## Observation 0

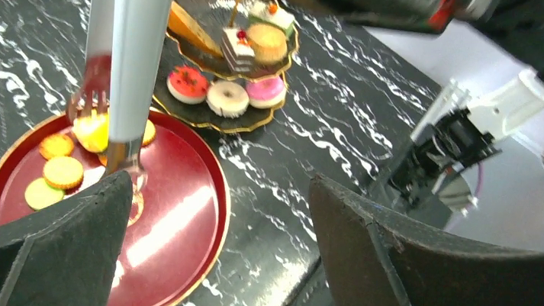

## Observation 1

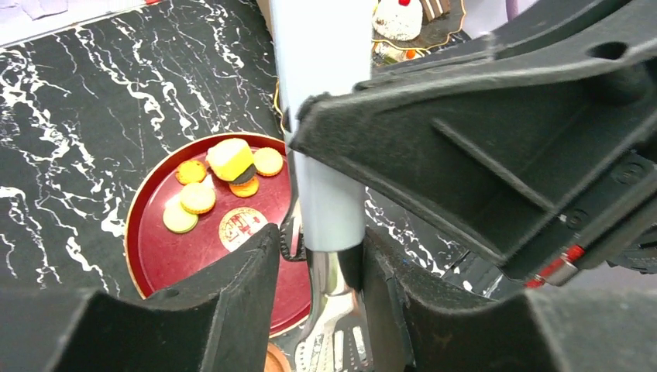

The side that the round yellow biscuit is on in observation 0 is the left.
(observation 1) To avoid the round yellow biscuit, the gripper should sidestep right.
